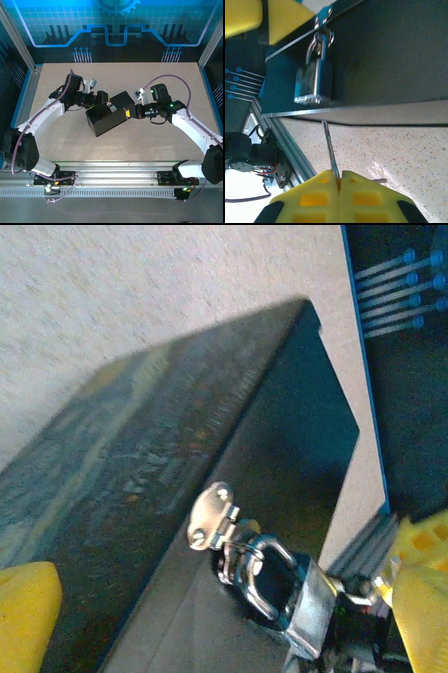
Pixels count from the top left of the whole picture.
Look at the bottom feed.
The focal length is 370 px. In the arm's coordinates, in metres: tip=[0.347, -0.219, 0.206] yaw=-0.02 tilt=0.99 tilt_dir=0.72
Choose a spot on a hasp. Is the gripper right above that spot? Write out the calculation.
Hasp: pixel (212, 515)
Where the gripper would land: (170, 571)
Offset right in the picture ≈ 0.016 m
Offset up in the picture ≈ 0.016 m
Picture right, in the arm's axes = (cos(yaw), sin(yaw)) = (cos(-0.02), sin(-0.02)) = (1.000, -0.020)
Picture up, in the arm's axes = (-sin(yaw), cos(yaw)) = (0.020, 1.000)
Move = offset right × picture right + offset up × picture up = 0.016 × (1.000, -0.020) + 0.016 × (0.020, 1.000) = (0.016, 0.016) m
New position = tip + move = (0.347, -0.219) + (0.016, 0.016) = (0.363, -0.203) m
Distance to move = √(0.016² + 0.016²) = 0.023 m
Lined up (within 0.02 m)? 0.023 ≥ 0.02, so no
